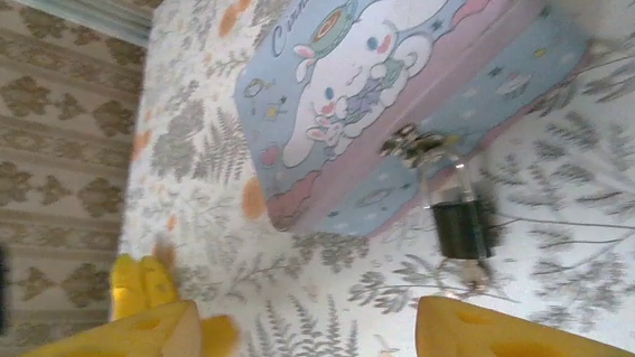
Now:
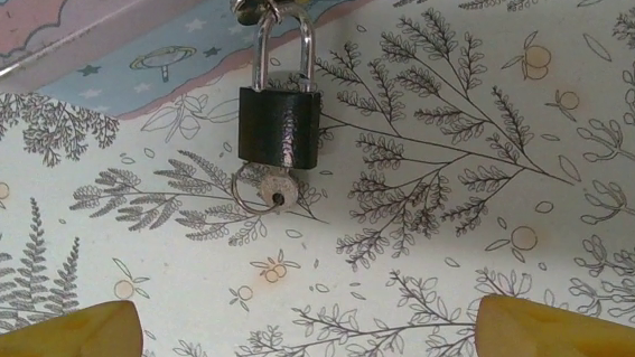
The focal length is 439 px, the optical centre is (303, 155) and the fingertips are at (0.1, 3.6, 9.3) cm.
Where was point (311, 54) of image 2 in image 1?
[474, 172]
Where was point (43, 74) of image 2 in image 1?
[309, 221]
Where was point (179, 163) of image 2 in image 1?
[407, 264]
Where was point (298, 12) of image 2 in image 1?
[446, 152]
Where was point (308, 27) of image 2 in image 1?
[460, 157]
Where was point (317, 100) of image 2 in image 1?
[476, 207]
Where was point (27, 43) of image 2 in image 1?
[299, 208]
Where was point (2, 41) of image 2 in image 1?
[290, 209]
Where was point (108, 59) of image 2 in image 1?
[340, 206]
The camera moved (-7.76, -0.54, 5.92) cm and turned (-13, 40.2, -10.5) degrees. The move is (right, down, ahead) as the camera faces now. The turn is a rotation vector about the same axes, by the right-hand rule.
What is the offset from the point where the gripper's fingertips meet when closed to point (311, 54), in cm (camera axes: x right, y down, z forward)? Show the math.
Match in image 1: (474, 172)
Lens distortion: small
Corrected for the turn = (474, 172) rotated by (13, -40.2, 10.5) degrees = (157, 70)
Disparity in x = 157 − 311 = -154 px
Pixels from centre = 157 − 303 = -146 px
Depth = (focal length × move right − pixels from centre × move ahead) / disparity = (439 × (-7.76) − (-146) × 5.92) / (-154) = (-3406.64 − (-864.32)) / (-154) = -2542.32 / (-154) = 16.5 cm
Right of the camera = (x − centre x) × depth / focal length = (311 − 303) × 16.5 / 439 = 0.3 cm
Down from the camera = (y − centre y) × depth / focal length = (54 − 155) × 16.5 / 439 = -3.8 cm
Offset = (right, down, depth) − fingertips = (0.3, -3.8, 16.5) − (0.1, 3.6, 9.3) = (0.2, -7.4, 7.2) cm
If I closed now, would that point be between the fingertips? no
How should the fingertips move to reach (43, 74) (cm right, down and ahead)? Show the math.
Match in image 1: (309, 221)
Lens distortion: small
Corrected for the turn = (309, 221) rotated by (13, -40.2, 10.5) degrees = (-62, 86)
Disparity in x = -62 − 43 = -105 px
Pixels from centre = -62 − 303 = -365 px
Depth = (focal length × move right − pixels from centre × move ahead) / disparity = (439 × (-7.76) − (-365) × 5.92) / (-105) = (-3406.64 − (-2160.8)) / (-105) = -1245.84 / (-105) = 11.9 cm
Right of the camera = (x − centre x) × depth / focal length = (43 − 303) × 11.9 / 439 = -7.0 cm
Down from the camera = (y − centre y) × depth / focal length = (74 − 155) × 11.9 / 439 = -2.2 cm
Offset = (right, down, depth) − fingertips = (-7.0, -2.2, 11.9) − (0.1, 3.6, 9.3) = (-7.1, -5.8, 2.6) cm
If I closed now, would that point be between the fingertips? no
